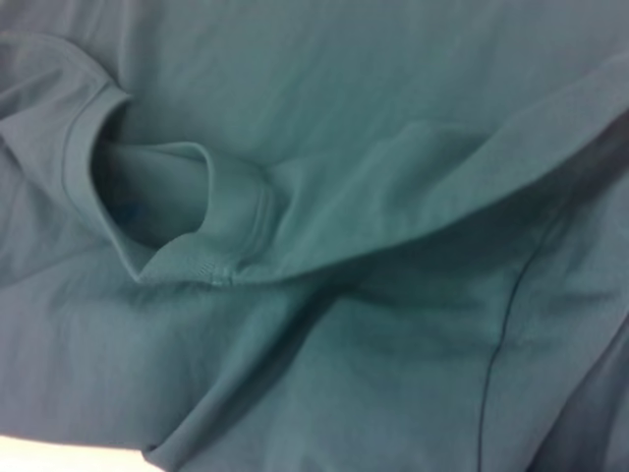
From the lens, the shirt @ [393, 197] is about twenty-four centimetres away.
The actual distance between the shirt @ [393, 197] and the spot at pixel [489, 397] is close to nine centimetres.
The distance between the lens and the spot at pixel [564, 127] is twenty-three centimetres.
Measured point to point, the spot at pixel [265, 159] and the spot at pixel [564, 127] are fourteen centimetres apart.
